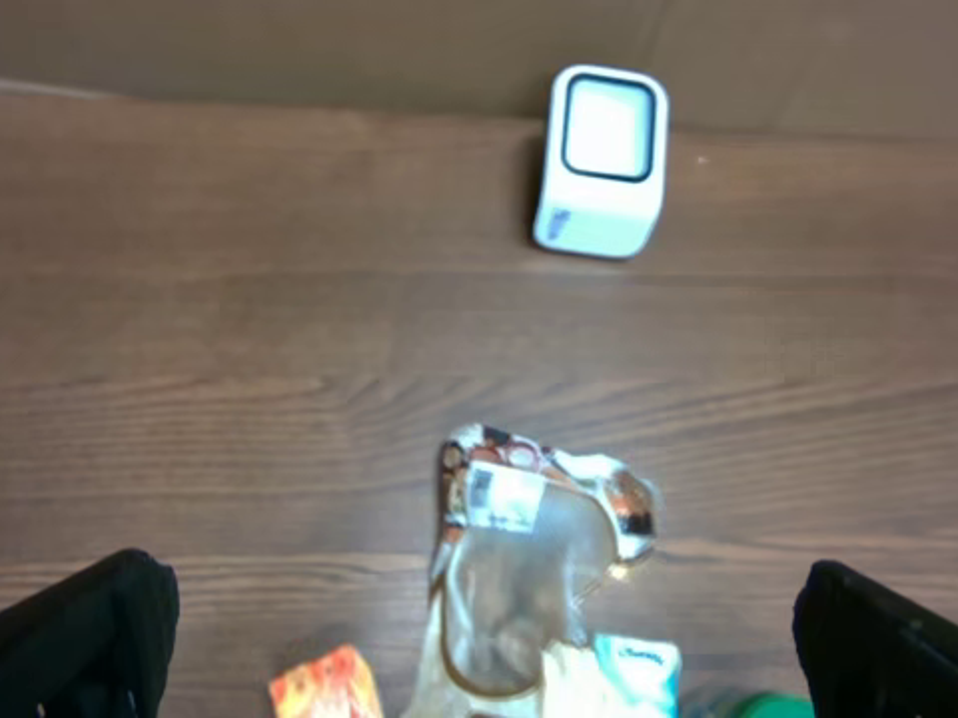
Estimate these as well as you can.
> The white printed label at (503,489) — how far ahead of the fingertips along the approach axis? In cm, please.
~24cm
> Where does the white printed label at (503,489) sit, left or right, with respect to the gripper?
right
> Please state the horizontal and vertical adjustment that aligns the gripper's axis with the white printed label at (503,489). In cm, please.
right: 2cm, then down: 17cm
